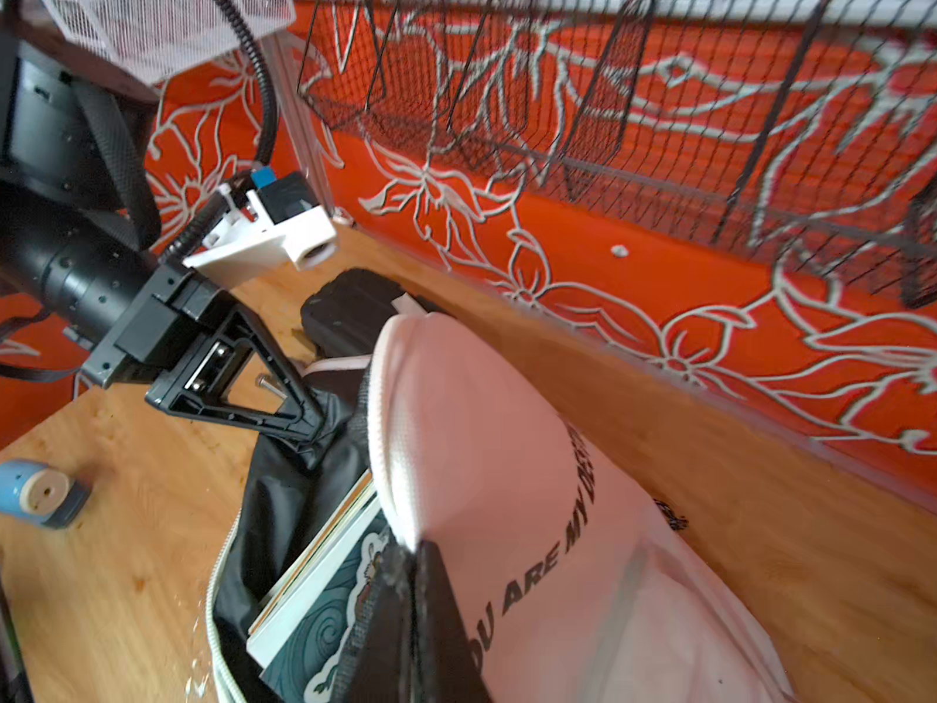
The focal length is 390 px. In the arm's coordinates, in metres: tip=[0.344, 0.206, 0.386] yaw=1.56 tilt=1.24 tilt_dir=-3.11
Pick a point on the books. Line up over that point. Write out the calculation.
Books: at (327, 583)
Where the gripper would land: (417, 567)
Offset right in the picture ≈ -0.056 m
Offset up in the picture ≈ 0.024 m, after correcting for the viewing angle (in raw pixels, the point is below the landing spot)
Picture right, in the arm's axes = (cos(yaw), sin(yaw)) = (cos(1.56), sin(1.56)) = (0.011, 1.000)
Picture up, in the arm's axes = (-sin(yaw), cos(yaw)) = (-1.000, 0.011)
Move = offset right × picture right + offset up × picture up = -0.056 × (0.011, 1.000) + 0.024 × (-1.000, 0.011) = (-0.025, -0.056) m
Target = tip + move = (0.344, 0.206) + (-0.025, -0.056) = (0.319, 0.150) m
Length of the move = √((-0.025)² + (-0.056)²) = 0.061 m
Lined up to begin with (within 0.02 m)? 0.061 ≥ 0.02, so no
